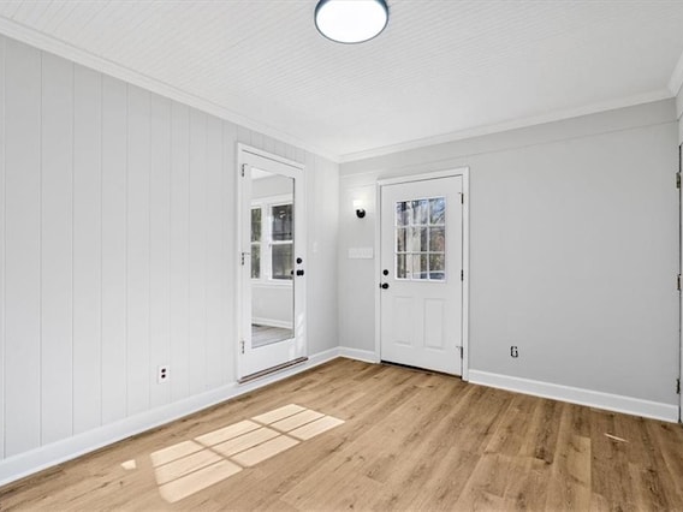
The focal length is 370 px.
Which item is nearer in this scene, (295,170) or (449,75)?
(449,75)

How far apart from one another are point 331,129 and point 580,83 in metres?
2.11

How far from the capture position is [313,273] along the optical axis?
4.36 meters

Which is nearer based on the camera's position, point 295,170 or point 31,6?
point 31,6

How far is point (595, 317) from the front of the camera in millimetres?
3201

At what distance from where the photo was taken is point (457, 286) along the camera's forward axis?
392 centimetres

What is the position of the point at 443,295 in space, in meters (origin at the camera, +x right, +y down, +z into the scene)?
(1.08, 0.42, 4.01)

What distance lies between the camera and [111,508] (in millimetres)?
1833

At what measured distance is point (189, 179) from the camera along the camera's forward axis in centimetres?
301

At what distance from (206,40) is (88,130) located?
3.18 feet

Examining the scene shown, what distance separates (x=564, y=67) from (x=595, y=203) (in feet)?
3.98

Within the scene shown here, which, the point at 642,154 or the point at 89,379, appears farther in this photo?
the point at 642,154

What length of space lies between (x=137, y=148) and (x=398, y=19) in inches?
76.7

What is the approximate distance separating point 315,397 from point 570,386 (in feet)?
7.32

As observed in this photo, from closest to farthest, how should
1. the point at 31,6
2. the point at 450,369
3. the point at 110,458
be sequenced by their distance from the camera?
the point at 31,6
the point at 110,458
the point at 450,369

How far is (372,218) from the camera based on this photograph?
4516 mm

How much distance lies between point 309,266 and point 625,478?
10.3 ft

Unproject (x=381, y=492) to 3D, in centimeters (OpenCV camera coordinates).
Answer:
(21, 126, 201)

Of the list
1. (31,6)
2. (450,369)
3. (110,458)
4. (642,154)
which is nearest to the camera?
(31,6)

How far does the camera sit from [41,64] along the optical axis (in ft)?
7.18

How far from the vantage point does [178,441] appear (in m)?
2.53

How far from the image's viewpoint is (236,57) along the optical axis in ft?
8.02

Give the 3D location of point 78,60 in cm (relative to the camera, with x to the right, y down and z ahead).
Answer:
(-166, -123, 233)
